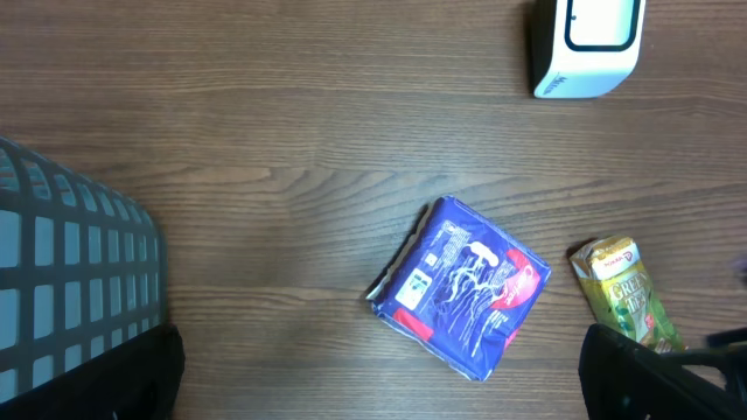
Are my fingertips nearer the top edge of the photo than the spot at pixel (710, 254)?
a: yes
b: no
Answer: b
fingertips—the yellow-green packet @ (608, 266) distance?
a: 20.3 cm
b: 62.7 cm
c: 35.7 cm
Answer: c
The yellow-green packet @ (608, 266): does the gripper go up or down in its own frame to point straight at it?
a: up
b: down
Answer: b
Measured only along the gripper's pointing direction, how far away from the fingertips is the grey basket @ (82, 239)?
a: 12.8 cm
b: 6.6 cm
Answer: a
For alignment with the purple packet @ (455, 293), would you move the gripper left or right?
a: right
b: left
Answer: a
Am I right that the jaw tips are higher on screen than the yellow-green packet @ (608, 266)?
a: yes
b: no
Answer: b
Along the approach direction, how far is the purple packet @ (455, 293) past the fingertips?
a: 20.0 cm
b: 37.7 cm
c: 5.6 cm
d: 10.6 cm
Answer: a
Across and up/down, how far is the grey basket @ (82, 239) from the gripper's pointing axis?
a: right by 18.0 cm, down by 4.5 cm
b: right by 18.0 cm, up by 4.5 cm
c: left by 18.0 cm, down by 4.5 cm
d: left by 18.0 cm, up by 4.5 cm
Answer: c
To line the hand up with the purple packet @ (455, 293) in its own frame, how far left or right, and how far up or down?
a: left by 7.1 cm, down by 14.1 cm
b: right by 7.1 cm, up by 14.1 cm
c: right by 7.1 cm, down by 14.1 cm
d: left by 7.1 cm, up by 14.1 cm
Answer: c
